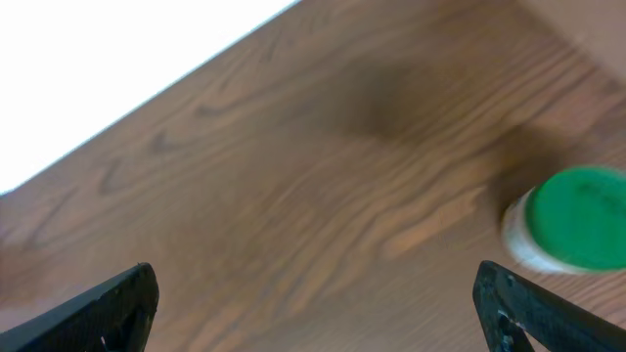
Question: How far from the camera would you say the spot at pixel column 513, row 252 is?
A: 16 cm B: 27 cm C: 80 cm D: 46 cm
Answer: B

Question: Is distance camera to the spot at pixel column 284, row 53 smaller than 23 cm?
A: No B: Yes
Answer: A

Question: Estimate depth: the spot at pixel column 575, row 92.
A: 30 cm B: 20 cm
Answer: A

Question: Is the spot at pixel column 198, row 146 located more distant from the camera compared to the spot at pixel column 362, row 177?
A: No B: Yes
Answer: B

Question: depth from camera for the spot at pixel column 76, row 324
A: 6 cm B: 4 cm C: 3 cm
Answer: A

